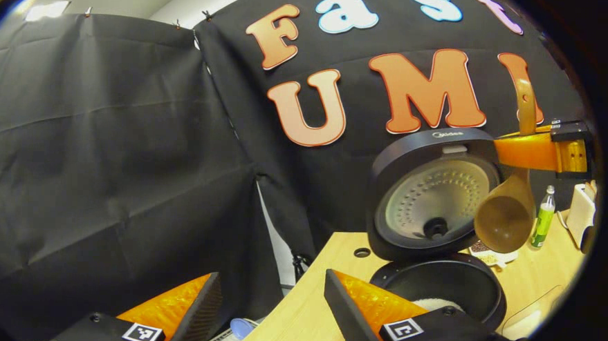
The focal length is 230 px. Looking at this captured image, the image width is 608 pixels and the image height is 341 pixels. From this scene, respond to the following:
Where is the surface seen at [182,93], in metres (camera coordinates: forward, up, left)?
(0.773, 0.380, 0.494)

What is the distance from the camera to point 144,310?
6.3cm

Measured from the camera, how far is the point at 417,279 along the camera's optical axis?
1.063 feet

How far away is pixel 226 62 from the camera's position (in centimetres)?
95.3

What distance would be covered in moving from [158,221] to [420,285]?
713 mm

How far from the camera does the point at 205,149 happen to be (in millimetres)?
827

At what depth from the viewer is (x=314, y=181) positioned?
995mm

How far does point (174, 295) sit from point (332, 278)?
3.85 inches

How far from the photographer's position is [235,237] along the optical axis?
3.006ft

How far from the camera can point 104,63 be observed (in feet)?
1.39

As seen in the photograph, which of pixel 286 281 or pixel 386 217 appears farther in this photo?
pixel 286 281

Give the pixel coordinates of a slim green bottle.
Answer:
(542, 219)

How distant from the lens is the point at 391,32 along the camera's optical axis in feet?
1.97

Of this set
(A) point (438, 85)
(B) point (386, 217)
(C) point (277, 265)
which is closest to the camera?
(B) point (386, 217)

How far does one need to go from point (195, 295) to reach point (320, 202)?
0.95 meters

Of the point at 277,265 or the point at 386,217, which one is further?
the point at 277,265

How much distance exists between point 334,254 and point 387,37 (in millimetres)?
897

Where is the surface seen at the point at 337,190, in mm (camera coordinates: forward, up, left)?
(942, -95, -145)
